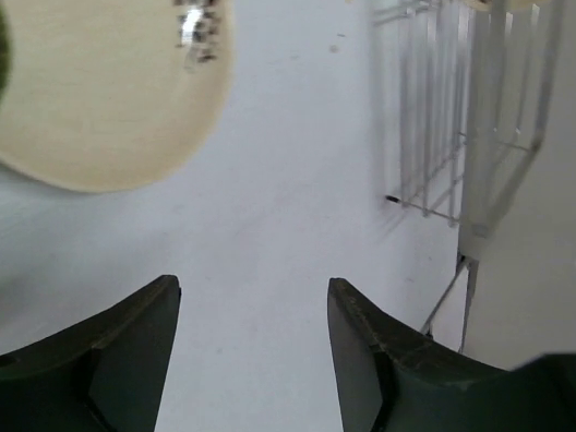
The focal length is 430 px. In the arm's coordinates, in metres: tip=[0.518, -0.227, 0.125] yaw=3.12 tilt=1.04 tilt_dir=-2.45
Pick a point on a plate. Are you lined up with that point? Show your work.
Plate: pixel (94, 85)
Going straight down, the gripper lands at: (85, 232)
Offset right in the image: about 0.011 m
Offset up in the image: about 0.070 m
Image right, in the arm's axes = (cos(yaw), sin(yaw)) = (cos(3.12), sin(3.12)) = (-1.000, 0.022)
Image up, in the arm's axes = (-sin(yaw), cos(yaw)) = (-0.022, -1.000)
Move = offset right * image right + offset up * image up = 0.011 * (-1.000, 0.022) + 0.070 * (-0.022, -1.000) = (-0.013, -0.070) m
New position = tip + move = (0.518, -0.227) + (-0.013, -0.070) = (0.505, -0.297) m
Distance to move = sqrt((-0.013)^2 + (-0.070)^2) = 0.071 m
Lined up (within 0.02 m)? 0.071 >= 0.02, so no
